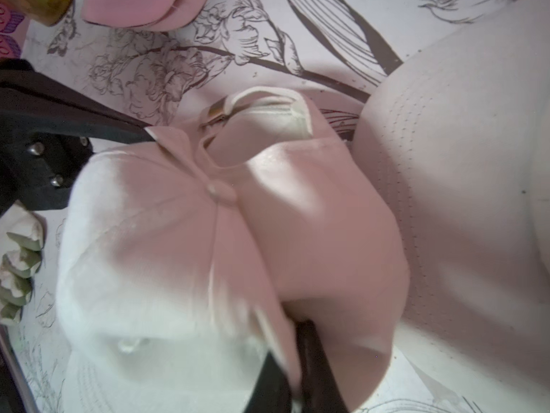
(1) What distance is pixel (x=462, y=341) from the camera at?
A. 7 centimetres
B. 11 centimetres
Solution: B
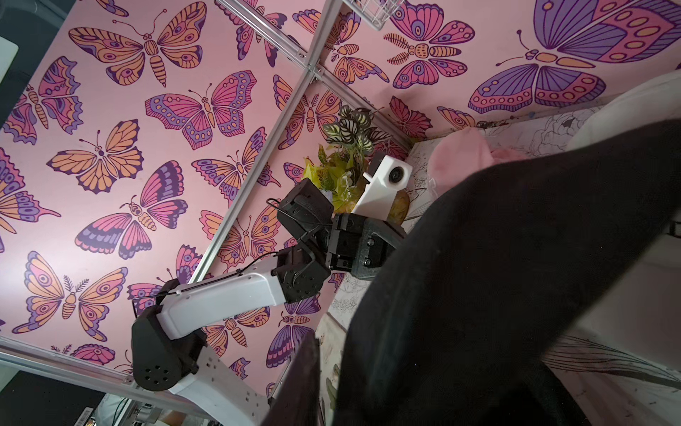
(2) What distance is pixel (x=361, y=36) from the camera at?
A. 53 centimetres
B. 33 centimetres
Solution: A
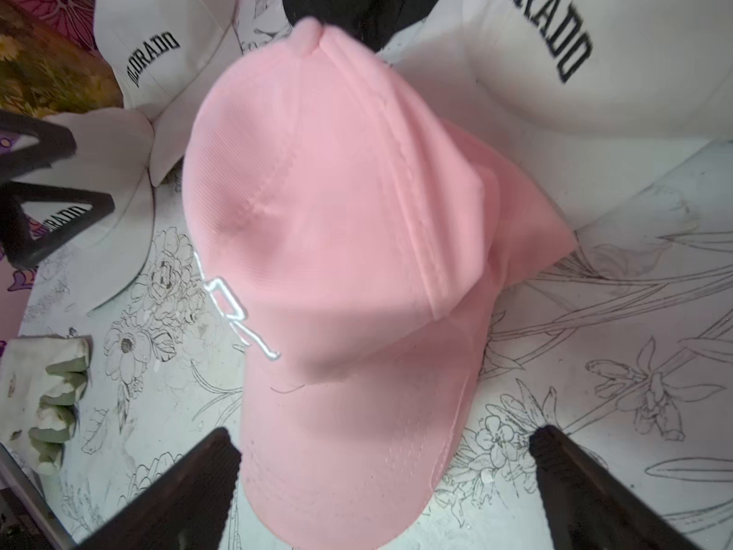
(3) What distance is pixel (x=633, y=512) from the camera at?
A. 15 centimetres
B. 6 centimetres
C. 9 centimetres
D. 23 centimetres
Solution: B
